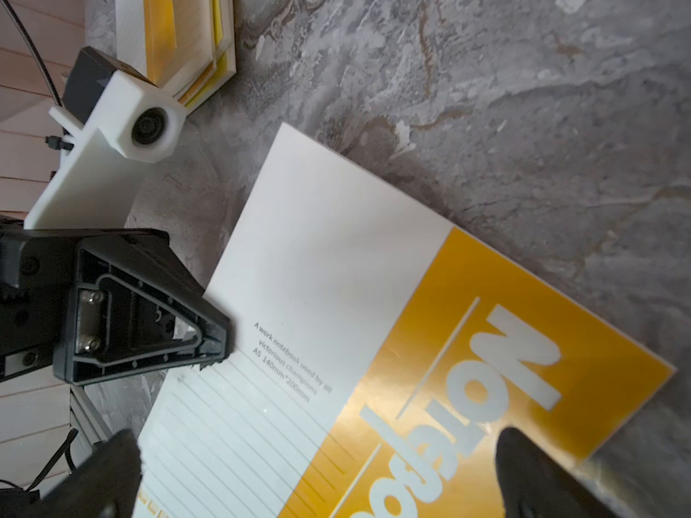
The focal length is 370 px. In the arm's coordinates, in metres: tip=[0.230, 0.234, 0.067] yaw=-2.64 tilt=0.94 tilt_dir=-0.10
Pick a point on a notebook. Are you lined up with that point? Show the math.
Notebook: pixel (317, 453)
Where the gripper would land, going straight down: (424, 403)
Offset right in the image ≈ -0.041 m
Offset up in the image ≈ -0.027 m
Image right, in the arm's axes = (cos(yaw), sin(yaw)) = (cos(-2.64), sin(-2.64)) = (-0.877, -0.481)
Image up, in the arm's axes = (-sin(yaw), cos(yaw)) = (0.481, -0.877)
Move = offset right × image right + offset up × image up = -0.041 × (-0.877, -0.481) + (-0.027) × (0.481, -0.877) = (0.023, 0.043) m
Goal = tip + move = (0.230, 0.234) + (0.023, 0.043) = (0.253, 0.277) m
Distance to move = √(0.023² + 0.043²) = 0.049 m
Lined up (within 0.02 m)? 0.049 ≥ 0.02, so no
